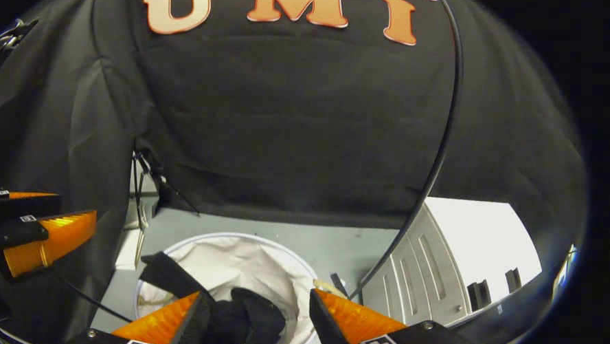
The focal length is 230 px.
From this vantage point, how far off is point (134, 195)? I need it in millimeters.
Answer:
933 millimeters.
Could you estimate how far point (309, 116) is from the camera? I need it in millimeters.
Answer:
871 millimeters.
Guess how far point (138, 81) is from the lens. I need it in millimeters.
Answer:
669 millimeters.
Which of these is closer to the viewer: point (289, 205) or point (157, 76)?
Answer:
Point (157, 76).
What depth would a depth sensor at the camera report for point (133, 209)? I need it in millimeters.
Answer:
946 millimeters.
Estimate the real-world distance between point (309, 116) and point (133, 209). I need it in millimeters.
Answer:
1094 millimeters.
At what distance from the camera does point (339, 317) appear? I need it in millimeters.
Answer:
94 millimeters.
